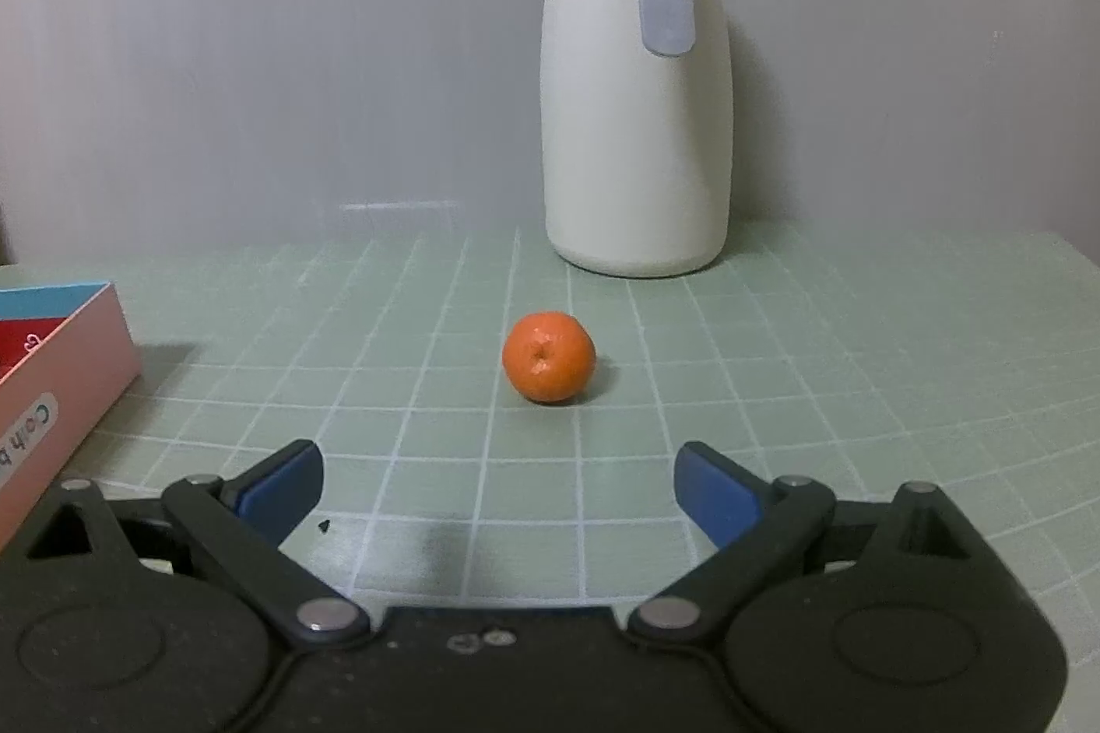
[request] What gripper opening do I need for the tangerine @ [550, 356]? Reply in plain English.
[reply] I'd estimate 38 mm.
[request] Of the two, the tangerine @ [550, 356] and the white jug @ [636, 86], which is closest to the camera? Reply in plain English.
[reply] Should be the tangerine.
